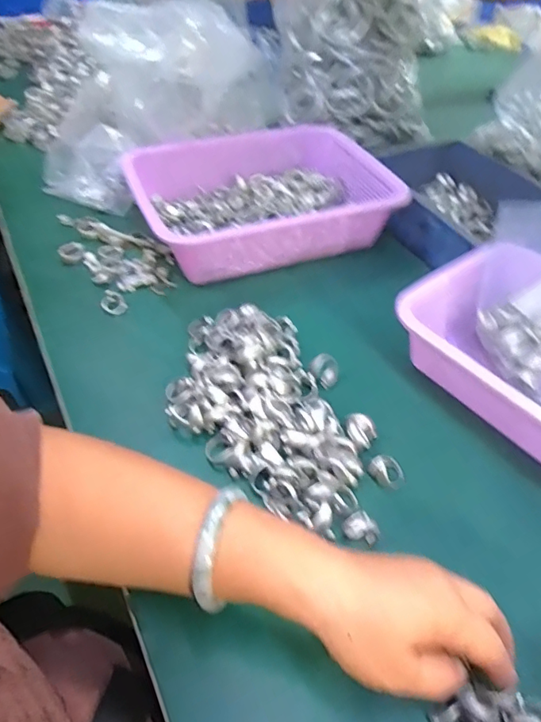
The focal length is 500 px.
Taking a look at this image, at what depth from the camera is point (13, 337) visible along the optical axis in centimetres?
110.2

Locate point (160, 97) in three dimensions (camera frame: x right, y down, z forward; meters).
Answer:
(-0.140, -0.334, 0.632)

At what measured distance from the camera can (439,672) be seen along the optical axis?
26.3 cm

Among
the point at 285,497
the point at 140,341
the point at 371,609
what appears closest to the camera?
the point at 371,609

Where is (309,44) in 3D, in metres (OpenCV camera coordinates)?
(0.056, -0.454, 0.713)

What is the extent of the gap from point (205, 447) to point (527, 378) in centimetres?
29.8

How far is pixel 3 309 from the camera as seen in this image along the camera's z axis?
3.574 feet

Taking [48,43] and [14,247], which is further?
[48,43]

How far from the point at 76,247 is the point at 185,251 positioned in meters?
0.17

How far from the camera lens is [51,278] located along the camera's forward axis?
57.3cm

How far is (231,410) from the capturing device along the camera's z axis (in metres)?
0.42

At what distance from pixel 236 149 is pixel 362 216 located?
0.682 ft

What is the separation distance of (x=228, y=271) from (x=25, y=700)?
1.427 feet

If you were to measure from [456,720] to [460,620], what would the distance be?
0.08 meters

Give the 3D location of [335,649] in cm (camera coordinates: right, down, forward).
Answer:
(3.4, 14.8, 25.5)

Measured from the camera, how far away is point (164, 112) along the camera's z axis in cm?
65.6

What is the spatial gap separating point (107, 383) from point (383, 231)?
38.1cm

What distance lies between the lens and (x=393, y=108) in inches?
28.41

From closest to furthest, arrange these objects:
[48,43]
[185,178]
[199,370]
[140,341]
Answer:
[199,370] → [140,341] → [185,178] → [48,43]

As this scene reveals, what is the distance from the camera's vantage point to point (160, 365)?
0.49m

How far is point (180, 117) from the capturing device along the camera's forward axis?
2.219 feet

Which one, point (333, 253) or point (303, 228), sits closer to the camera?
point (303, 228)
